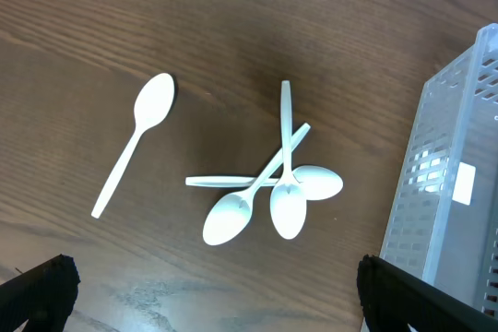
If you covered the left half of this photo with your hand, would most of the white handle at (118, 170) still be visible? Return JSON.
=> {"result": "no"}
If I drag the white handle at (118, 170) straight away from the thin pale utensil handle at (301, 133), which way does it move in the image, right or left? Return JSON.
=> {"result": "left"}
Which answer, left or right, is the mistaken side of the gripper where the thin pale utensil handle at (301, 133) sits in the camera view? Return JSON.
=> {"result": "left"}
